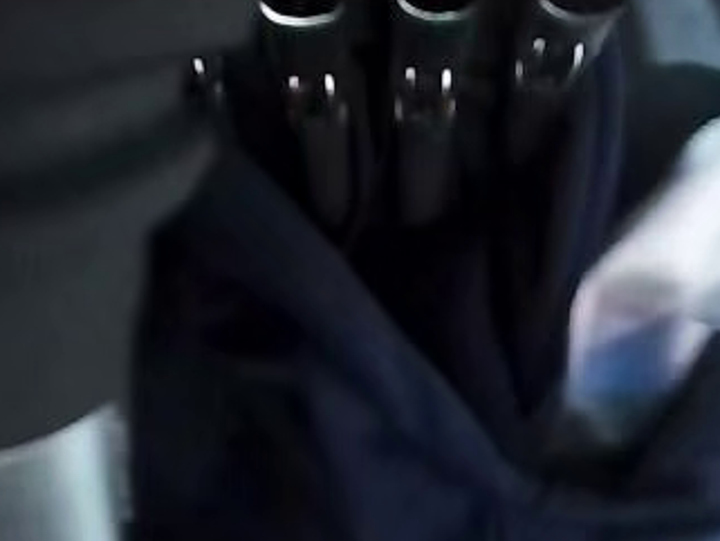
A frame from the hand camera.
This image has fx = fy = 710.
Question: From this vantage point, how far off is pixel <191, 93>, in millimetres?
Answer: Roughly 69 mm from the viewpoint.

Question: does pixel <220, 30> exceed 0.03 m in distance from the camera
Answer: Yes

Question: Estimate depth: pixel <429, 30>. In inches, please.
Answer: Pixel <429, 30> sits about 4 in away.

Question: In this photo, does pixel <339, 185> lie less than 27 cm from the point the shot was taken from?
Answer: Yes

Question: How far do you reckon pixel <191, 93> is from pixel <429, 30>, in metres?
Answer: About 0.05 m.

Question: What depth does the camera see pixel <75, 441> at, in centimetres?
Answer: Its depth is about 7 cm.

